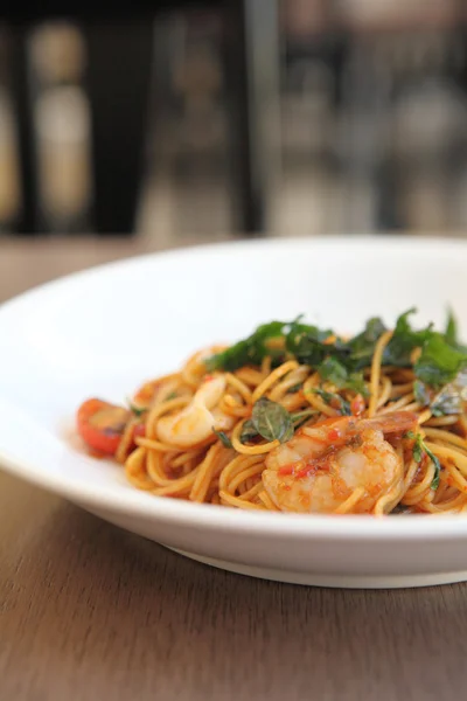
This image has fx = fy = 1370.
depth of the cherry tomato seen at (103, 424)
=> Roughly 568mm.
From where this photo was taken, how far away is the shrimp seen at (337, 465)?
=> Roughly 497mm.
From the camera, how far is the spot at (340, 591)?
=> Roughly 462mm.
